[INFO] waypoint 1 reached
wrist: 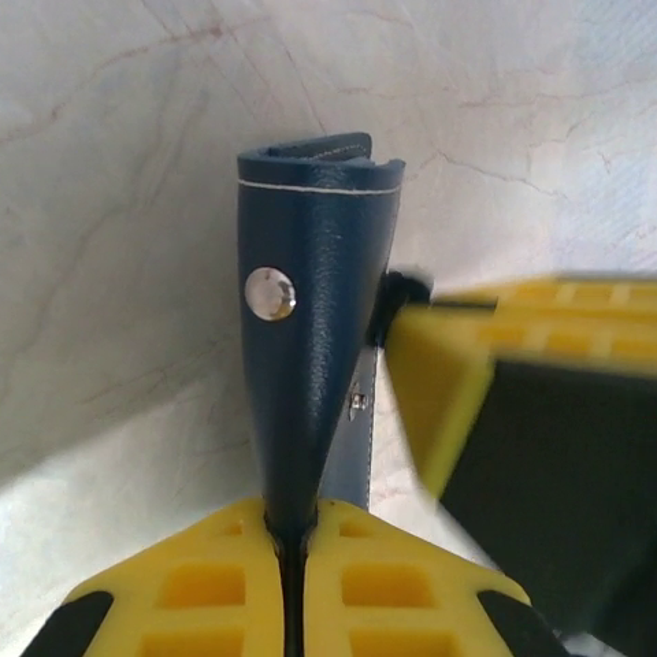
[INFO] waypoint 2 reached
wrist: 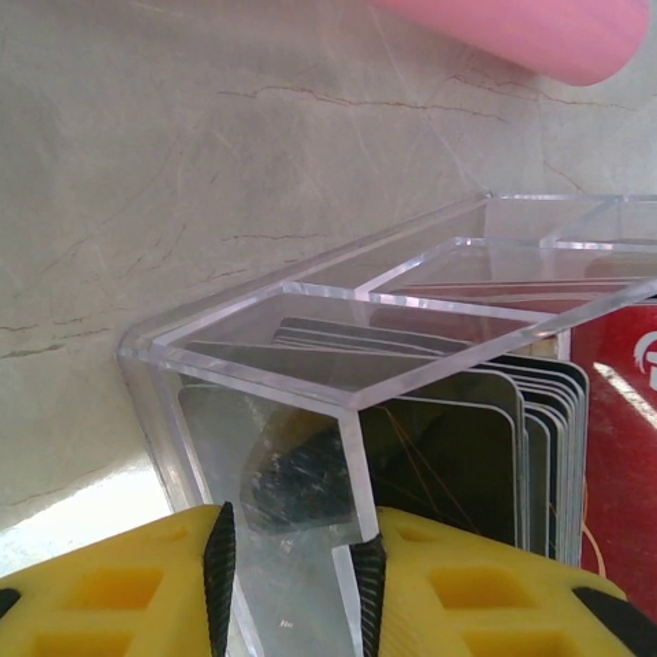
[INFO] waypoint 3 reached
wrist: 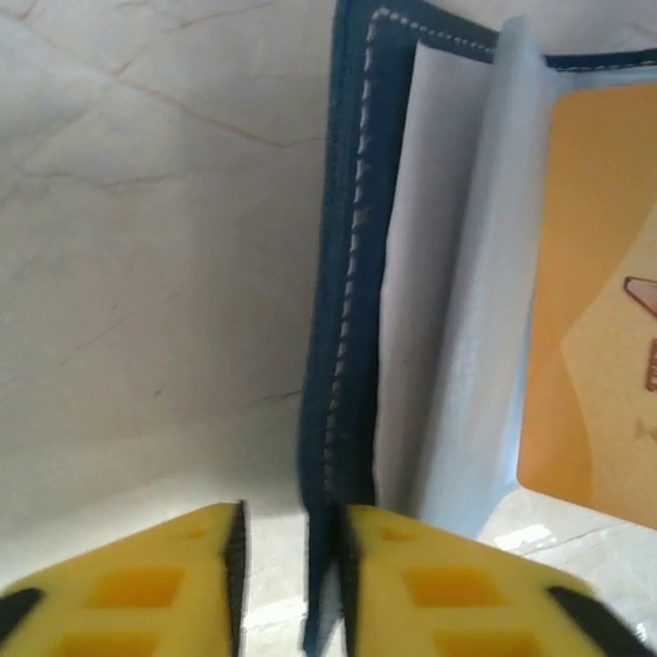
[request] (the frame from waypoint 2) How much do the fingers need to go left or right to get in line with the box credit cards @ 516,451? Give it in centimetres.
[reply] Right by 3.3 centimetres.
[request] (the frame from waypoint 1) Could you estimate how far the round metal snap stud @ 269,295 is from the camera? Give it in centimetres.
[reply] 6.8 centimetres.
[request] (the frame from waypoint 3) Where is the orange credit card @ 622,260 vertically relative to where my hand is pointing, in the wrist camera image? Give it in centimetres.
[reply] Up by 4.1 centimetres.
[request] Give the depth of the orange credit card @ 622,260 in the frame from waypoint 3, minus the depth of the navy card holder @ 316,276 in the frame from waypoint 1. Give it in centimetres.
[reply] 3.2 centimetres.
